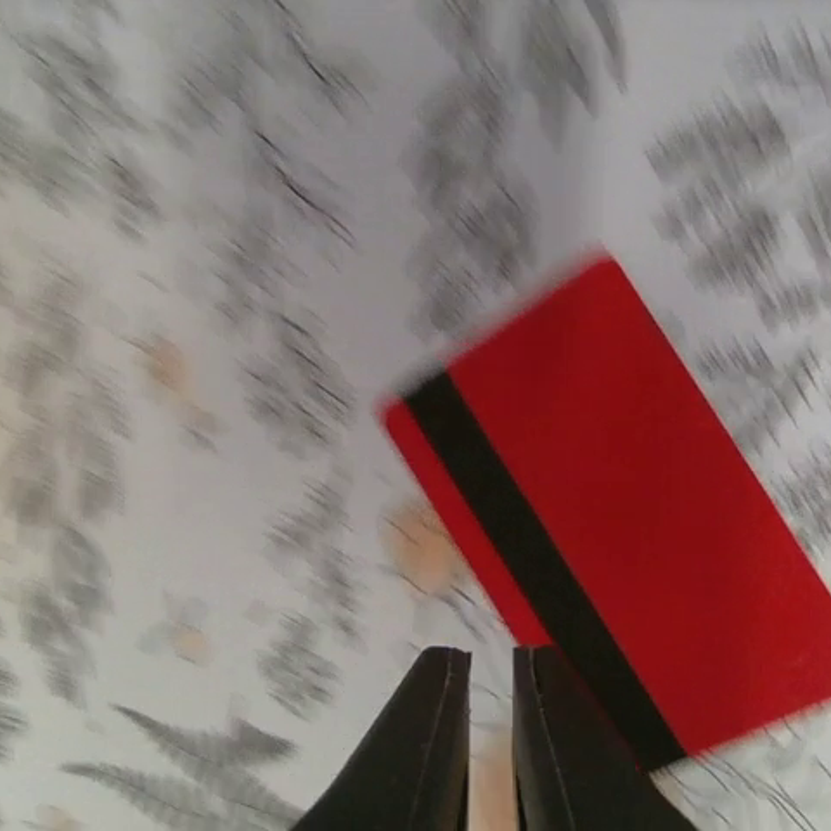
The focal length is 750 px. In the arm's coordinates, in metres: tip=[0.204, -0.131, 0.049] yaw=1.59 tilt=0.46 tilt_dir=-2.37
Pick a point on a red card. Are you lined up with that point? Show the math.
Red card: pixel (637, 561)
Where the gripper would land: (578, 584)
Gap right in the image ≈ 0.011 m
Gap up in the image ≈ 0.005 m
Image right, in the arm's axes = (cos(yaw), sin(yaw)) = (cos(1.59), sin(1.59)) = (-0.019, 1.000)
Image up, in the arm's axes = (-sin(yaw), cos(yaw)) = (-1.000, -0.019)
Move = gap right · image right + gap up · image up = 0.011 · (-0.019, 1.000) + 0.005 · (-1.000, -0.019) = (-0.005, 0.011) m
New position = tip + move = (0.204, -0.131) + (-0.005, 0.011) = (0.199, -0.120) m
Length of the move = √((-0.005)² + 0.011²) = 0.012 m
Lined up (within 0.02 m)? 0.012 < 0.02, so yes
